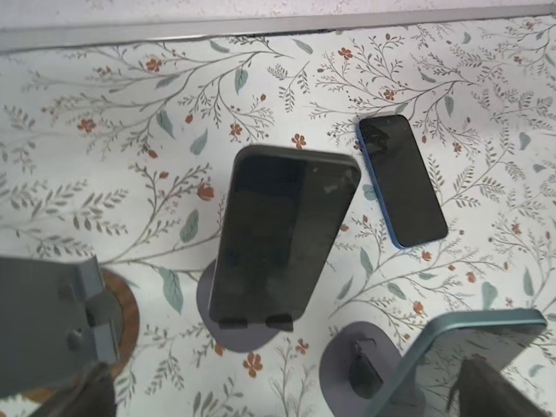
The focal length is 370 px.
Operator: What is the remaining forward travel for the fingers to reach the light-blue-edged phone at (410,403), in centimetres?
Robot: 9.5 cm
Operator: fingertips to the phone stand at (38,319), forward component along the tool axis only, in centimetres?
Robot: 9.5 cm
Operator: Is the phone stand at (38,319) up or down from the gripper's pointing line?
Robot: down
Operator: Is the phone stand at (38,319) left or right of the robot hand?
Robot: left
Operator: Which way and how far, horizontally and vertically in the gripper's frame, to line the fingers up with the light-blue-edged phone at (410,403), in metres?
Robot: 0.081 m right / 0.155 m down
